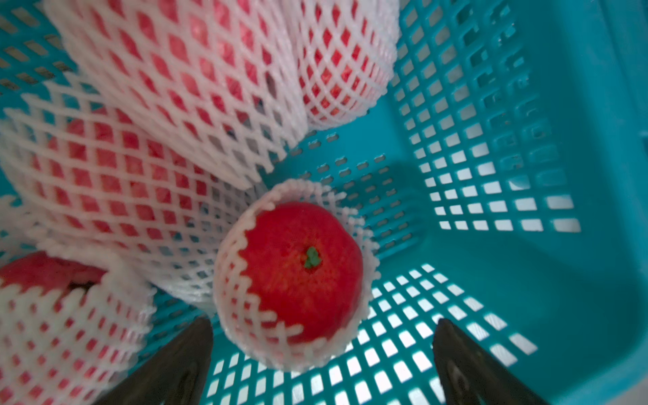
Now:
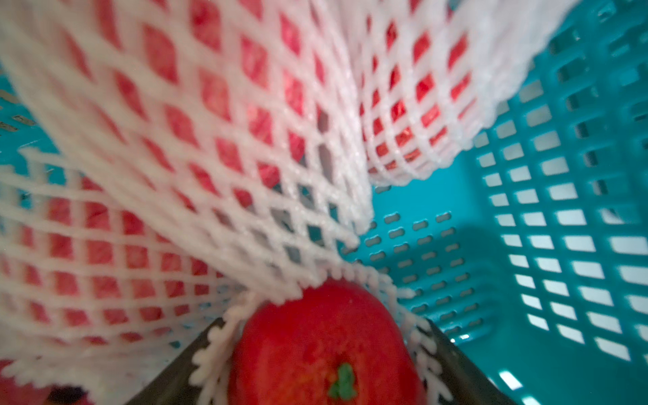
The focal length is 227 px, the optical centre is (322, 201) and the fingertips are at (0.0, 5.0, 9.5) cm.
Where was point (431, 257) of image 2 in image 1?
[372, 189]
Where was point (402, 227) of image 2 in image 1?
[349, 167]
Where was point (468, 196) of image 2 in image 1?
[396, 141]
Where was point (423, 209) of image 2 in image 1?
[364, 153]
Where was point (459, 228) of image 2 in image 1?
[391, 166]
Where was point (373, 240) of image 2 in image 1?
[327, 179]
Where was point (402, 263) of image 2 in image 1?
[351, 196]
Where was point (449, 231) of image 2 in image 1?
[384, 169]
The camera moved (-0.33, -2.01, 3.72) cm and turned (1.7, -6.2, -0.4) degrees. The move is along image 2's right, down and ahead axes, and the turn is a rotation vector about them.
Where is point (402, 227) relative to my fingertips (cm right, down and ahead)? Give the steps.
Same point in image 1: (349, 167)
Lens distortion: small, but non-square pixels can throw off triangulation
Depth by eye ≈ 13.9 cm
Right of the camera = (x − centre x) × depth / focal length = (402 − 322) × 13.9 / 227 = 4.9 cm
Down from the camera = (y − centre y) × depth / focal length = (227 − 201) × 13.9 / 227 = 1.6 cm
Offset = (right, down, depth) − fingertips = (4.9, 1.6, 13.9) − (0.0, 5.0, 9.5) = (4.9, -3.4, 4.4) cm
Between the fingers? no
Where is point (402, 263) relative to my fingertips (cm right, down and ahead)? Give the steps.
Same point in image 1: (351, 196)
Lens distortion: small, but non-square pixels can throw off triangulation
Depth by eye ≈ 13.9 cm
Right of the camera ≈ 4.9 cm
Down from the camera ≈ 3.6 cm
Offset = (right, down, depth) − fingertips = (4.9, 3.6, 13.9) − (0.0, 5.0, 9.5) = (4.9, -1.4, 4.4) cm
Between the fingers? no
